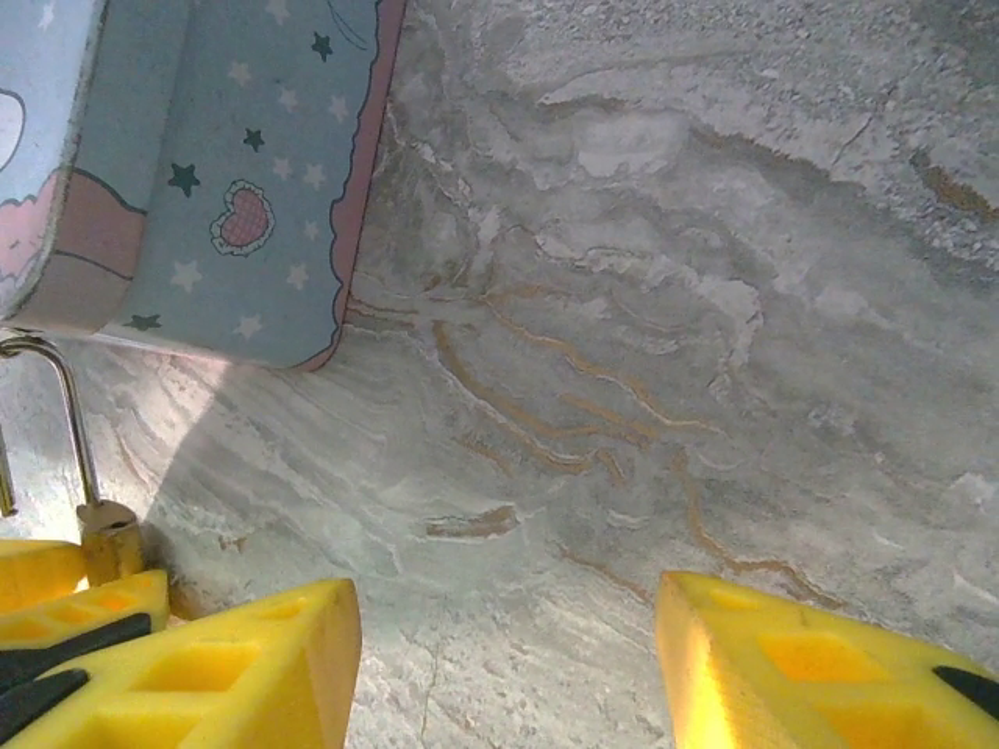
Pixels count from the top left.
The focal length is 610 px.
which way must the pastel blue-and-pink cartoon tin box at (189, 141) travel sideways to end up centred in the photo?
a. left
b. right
b. right
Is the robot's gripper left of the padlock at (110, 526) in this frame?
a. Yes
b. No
b. No
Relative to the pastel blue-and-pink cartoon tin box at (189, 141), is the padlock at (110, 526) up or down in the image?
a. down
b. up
a. down
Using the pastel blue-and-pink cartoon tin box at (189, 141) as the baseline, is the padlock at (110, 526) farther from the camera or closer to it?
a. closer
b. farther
b. farther
